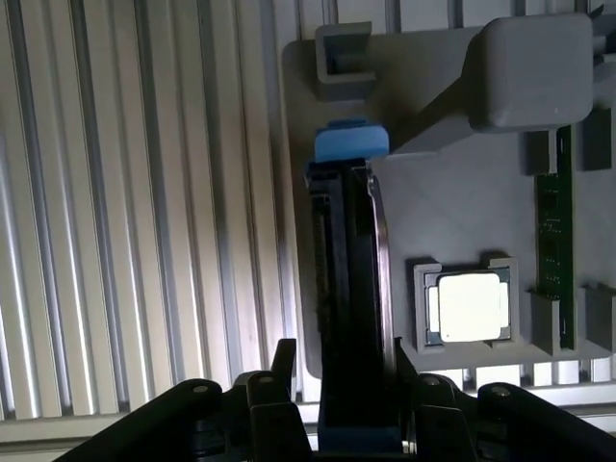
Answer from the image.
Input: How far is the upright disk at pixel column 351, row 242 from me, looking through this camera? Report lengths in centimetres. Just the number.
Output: 10.2
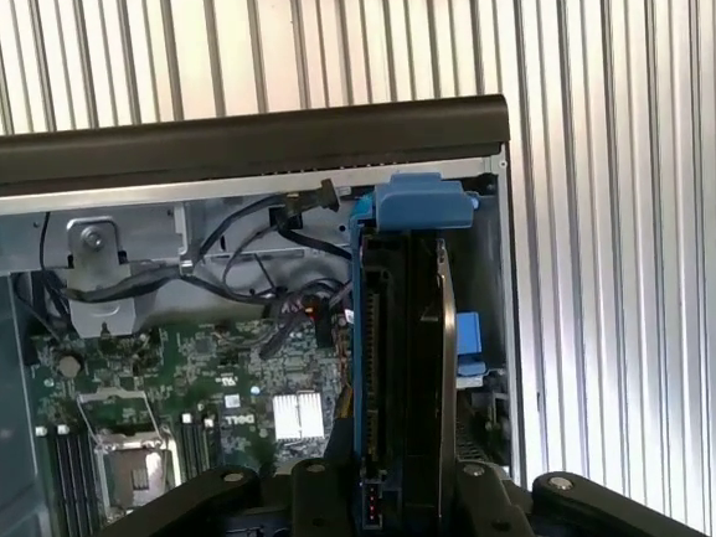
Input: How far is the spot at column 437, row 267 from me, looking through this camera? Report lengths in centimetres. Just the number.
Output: 10.9
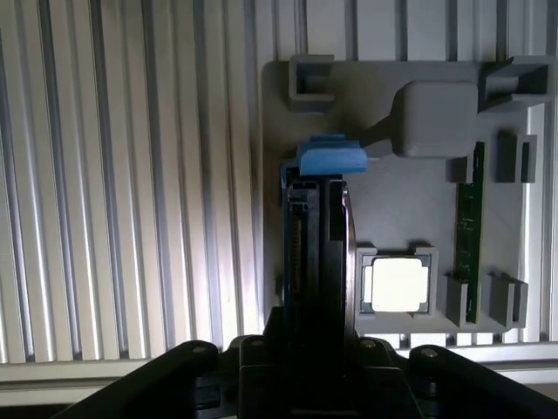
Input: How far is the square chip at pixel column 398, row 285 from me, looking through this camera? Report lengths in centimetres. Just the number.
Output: 28.1
